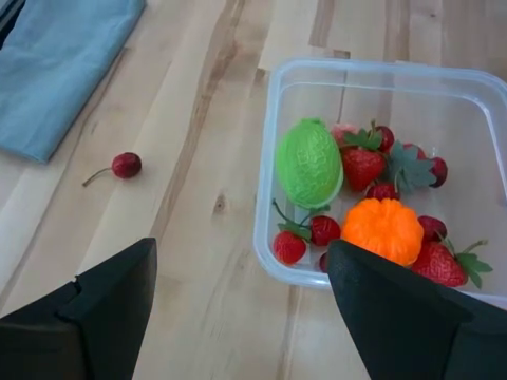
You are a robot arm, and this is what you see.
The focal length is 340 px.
Q1. Could the gripper sweep through the whole left half of the photo and hit the orange ball near (382, 229)?
a: yes
b: no
A1. b

Q2. If the green ball near (308, 162) were pushed straight away from the single cherry near (125, 165), which way would it move from the camera's view, right or left?
a: right
b: left
A2. a

Q3. If the photo is rotated 90 degrees clockwise, which ends up farther right: the orange ball near (382, 229) or the green ball near (308, 162)?
a: the orange ball
b: the green ball
A3. b

Q4. To crop this photo so the single cherry near (125, 165) is cut out but the orange ball near (382, 229) stays in, which side should be trimmed: right or left?
a: left
b: right
A4. a

